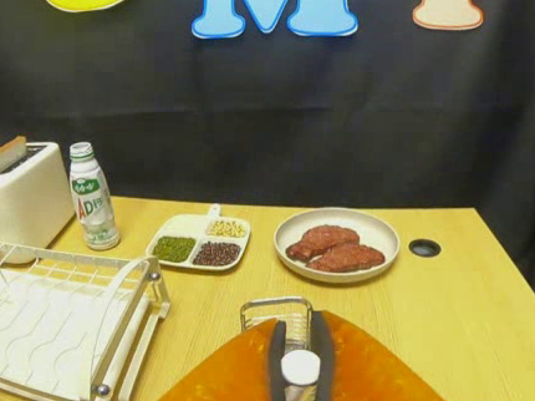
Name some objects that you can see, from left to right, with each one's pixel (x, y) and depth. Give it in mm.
1. white bottle: [92, 203]; 576 mm
2. green beans: [169, 249]; 608 mm
3. white divided plate: [375, 232]; 683 mm

